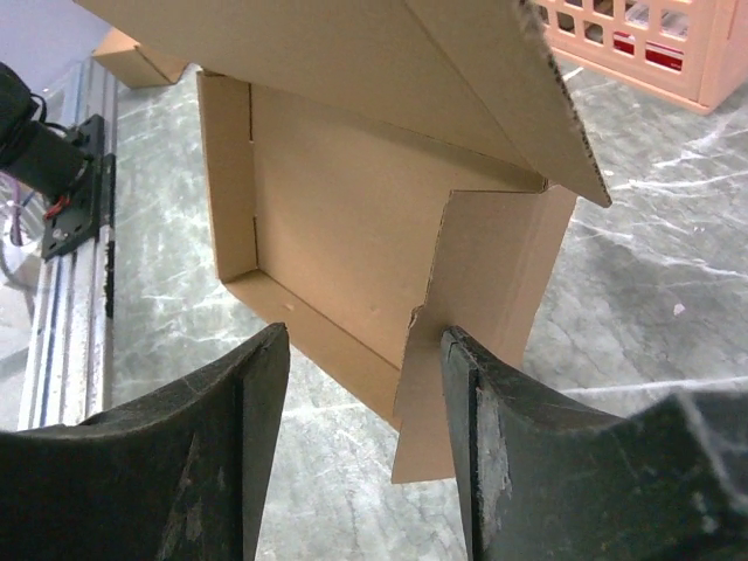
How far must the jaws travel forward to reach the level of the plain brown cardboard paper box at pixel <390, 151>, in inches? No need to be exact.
4 in
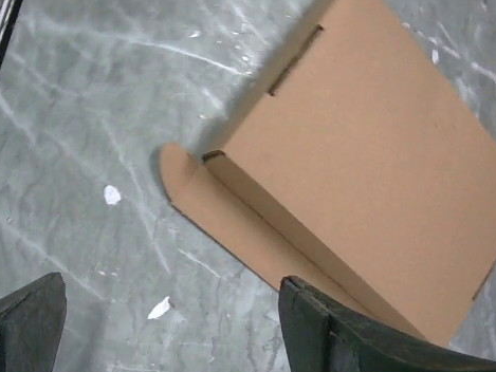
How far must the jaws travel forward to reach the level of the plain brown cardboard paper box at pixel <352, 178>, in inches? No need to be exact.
4 in
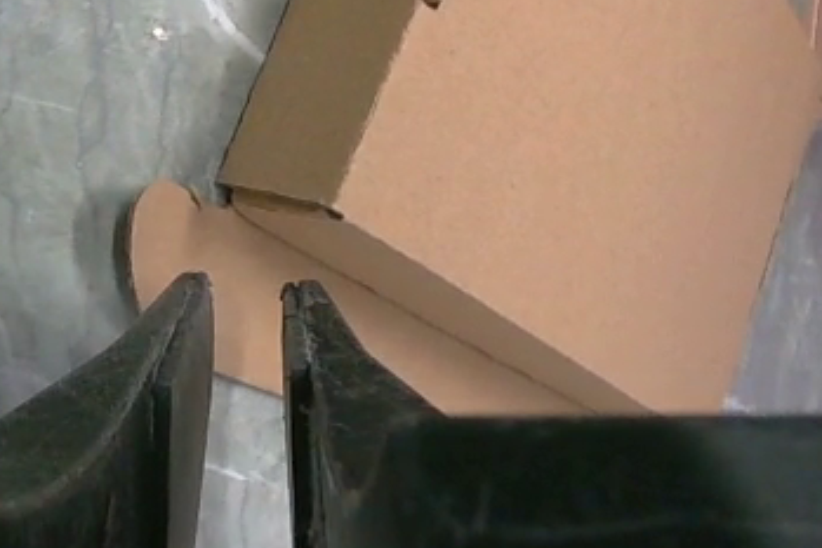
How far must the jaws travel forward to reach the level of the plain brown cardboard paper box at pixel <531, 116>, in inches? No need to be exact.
2 in
